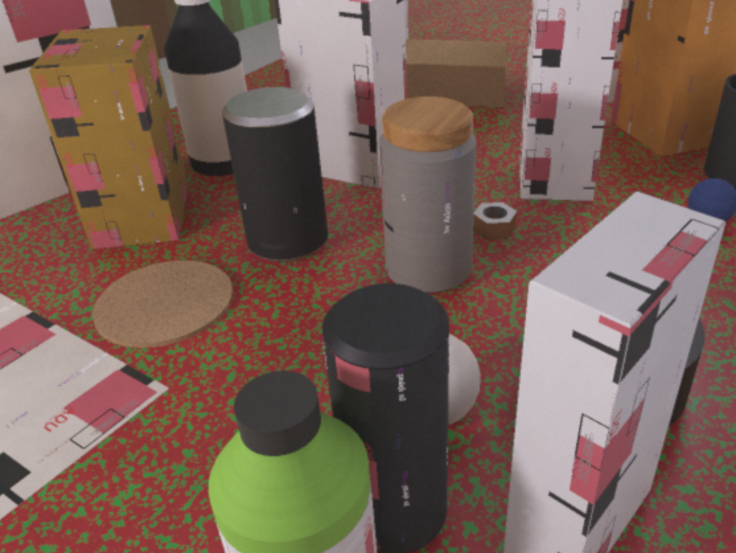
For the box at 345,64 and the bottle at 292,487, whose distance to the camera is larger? The box.
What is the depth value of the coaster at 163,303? 51.9 centimeters.
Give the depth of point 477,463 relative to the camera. 38.7 centimeters.
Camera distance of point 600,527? 29.9 centimeters.
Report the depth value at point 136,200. 56.8 centimeters.
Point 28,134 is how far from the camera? 62.3 centimeters.
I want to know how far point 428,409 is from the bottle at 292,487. 6.6 centimeters.
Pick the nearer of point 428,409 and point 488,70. Point 428,409.
